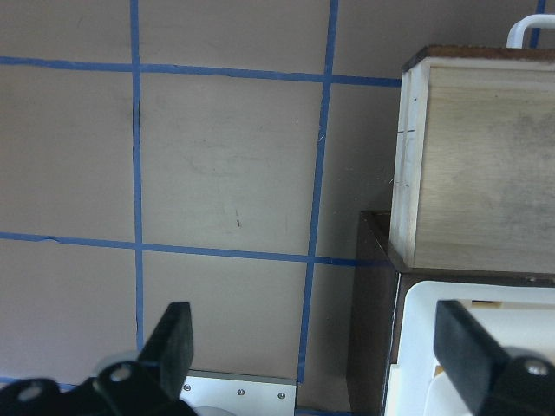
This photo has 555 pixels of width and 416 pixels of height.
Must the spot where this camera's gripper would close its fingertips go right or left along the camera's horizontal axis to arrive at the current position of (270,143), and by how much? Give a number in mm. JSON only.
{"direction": "left", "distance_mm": 29}

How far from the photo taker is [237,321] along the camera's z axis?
58.0 cm

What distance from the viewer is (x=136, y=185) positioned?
0.541 m

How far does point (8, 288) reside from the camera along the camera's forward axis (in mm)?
586

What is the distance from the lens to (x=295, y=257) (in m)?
0.554

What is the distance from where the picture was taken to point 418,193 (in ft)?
1.251

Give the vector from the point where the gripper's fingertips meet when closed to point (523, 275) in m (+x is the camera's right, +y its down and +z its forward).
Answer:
(0.186, 0.018, 0.176)

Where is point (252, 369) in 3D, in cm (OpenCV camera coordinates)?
(-4.7, 24.0, 59.7)

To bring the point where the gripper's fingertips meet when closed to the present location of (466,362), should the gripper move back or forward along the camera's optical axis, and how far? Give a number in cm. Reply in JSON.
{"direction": "back", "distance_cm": 4.2}

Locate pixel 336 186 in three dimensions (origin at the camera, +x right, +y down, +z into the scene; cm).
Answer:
(6.8, -2.6, 52.9)

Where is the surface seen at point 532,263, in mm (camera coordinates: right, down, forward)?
(249, 57, 405)

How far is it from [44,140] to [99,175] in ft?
0.272

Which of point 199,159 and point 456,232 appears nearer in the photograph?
point 456,232

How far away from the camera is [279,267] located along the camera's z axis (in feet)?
1.831

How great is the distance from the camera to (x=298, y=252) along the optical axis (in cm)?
55.2

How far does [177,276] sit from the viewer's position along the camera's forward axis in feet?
1.865

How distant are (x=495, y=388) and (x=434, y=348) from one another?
52 millimetres

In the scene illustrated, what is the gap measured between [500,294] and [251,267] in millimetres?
329

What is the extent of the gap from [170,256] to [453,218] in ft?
1.205

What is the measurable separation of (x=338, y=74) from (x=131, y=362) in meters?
0.455

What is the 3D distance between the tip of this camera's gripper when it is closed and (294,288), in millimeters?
412

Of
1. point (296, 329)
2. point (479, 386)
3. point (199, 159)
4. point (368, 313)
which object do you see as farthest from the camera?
point (296, 329)

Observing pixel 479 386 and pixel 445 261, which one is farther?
pixel 445 261

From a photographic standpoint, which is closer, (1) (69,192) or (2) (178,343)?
(2) (178,343)

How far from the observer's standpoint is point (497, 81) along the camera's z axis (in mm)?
354

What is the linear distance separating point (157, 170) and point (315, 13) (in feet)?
0.915

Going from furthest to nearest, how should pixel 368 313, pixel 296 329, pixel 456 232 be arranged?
pixel 296 329
pixel 368 313
pixel 456 232
